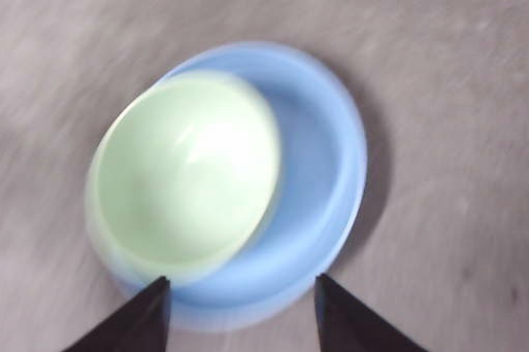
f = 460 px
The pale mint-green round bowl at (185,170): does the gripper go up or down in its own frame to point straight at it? Down
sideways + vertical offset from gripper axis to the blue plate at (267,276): Right 1.7 centimetres, down 9.6 centimetres
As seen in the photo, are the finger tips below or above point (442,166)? Below
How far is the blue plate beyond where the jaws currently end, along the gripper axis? 15.4 centimetres
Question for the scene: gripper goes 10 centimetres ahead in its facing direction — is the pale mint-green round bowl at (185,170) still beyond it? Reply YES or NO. YES
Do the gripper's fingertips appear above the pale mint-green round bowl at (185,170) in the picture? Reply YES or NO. NO
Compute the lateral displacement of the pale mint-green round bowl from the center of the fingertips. Left 4.2 centimetres
